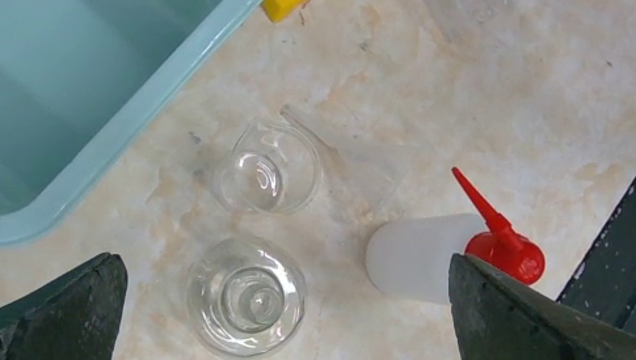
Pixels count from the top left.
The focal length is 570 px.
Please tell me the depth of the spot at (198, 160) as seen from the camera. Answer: 0.399m
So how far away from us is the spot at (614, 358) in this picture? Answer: 0.082m
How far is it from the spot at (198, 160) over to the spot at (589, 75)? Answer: 0.363m
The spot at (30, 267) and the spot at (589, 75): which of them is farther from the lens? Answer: the spot at (589, 75)
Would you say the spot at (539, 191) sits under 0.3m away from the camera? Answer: no
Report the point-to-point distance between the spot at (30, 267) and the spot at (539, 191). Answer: 0.403m
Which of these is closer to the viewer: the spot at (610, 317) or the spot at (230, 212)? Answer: the spot at (230, 212)
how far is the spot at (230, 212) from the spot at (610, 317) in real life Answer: 0.344m
